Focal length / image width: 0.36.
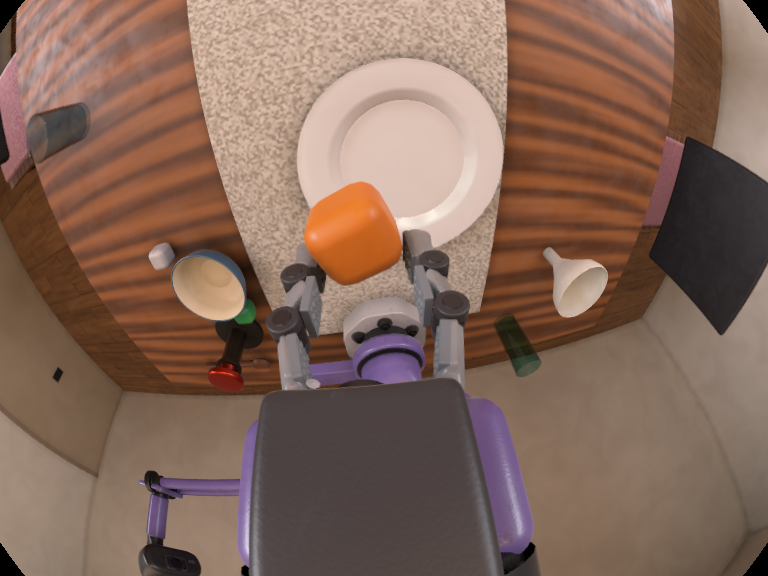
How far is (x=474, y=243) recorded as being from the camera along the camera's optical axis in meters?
0.416

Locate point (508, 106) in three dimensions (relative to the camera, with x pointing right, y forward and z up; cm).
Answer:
(16.5, 28.7, 24.0)

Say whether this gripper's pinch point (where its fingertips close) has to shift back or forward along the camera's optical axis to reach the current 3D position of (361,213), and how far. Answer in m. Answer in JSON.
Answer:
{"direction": "back", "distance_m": 0.031}

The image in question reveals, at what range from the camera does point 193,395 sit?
6.649ft

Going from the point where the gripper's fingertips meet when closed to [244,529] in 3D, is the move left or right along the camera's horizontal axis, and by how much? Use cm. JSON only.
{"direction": "left", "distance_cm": 1.9}

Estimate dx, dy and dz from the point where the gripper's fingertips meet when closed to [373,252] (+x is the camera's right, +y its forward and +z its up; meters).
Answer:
(0.005, -0.022, 0.002)

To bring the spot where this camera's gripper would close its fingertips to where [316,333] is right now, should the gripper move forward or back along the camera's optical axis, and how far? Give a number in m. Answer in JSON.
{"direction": "back", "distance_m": 0.022}

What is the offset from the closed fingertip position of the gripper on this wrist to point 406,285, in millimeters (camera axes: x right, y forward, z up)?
(46, 325, -7)

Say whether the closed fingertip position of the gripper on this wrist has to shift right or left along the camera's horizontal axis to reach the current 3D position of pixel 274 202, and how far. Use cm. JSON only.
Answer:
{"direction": "left", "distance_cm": 13.5}

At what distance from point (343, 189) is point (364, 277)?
1.53 inches

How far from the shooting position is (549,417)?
1.691m

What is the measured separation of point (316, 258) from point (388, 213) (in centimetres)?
3.5

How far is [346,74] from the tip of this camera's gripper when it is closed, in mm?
241

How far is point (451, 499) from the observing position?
0.026 metres

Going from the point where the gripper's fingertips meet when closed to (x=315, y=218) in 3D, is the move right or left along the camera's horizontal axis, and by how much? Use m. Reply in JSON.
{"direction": "left", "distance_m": 0.018}

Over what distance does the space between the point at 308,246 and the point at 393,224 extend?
3.6 cm

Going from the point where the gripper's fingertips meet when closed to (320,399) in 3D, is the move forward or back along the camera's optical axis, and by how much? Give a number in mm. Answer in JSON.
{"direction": "back", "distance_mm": 93}

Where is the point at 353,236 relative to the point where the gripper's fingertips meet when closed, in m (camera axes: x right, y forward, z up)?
(-0.002, -0.028, 0.008)

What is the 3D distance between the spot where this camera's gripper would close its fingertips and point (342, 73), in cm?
25.9

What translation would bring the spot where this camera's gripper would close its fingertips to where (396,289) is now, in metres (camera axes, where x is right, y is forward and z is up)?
(0.030, 0.328, -0.014)
